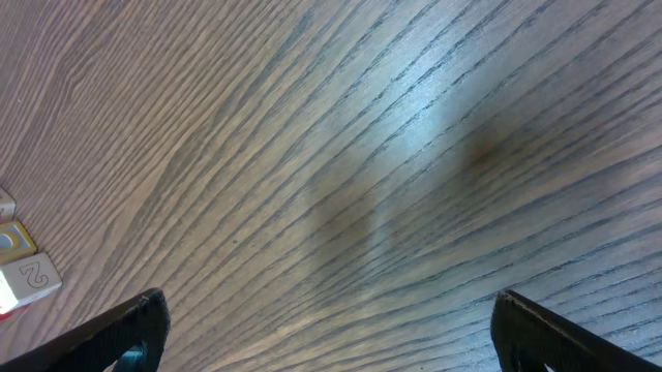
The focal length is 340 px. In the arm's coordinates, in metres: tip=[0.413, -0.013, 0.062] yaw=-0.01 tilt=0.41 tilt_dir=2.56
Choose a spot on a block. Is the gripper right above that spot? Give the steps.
Block: at (31, 279)
Going straight down, the gripper lands at: (379, 230)
Gap right in the picture ≈ -0.258 m
Gap up in the picture ≈ -0.070 m
Picture right, in the arm's axes = (cos(yaw), sin(yaw)) = (cos(-0.01), sin(-0.01)) = (1.000, -0.010)
Picture up, in the arm's axes = (-sin(yaw), cos(yaw)) = (0.010, 1.000)
Move = gap right · picture right + gap up · picture up = -0.258 · (1.000, -0.010) + (-0.070) · (0.010, 1.000) = (-0.259, -0.067) m
New position = tip + move = (0.413, -0.013) + (-0.259, -0.067) = (0.154, -0.080) m
Length of the move = √((-0.259)² + (-0.067)²) = 0.268 m
Lined up (within 0.02 m)? 0.268 ≥ 0.02, so no
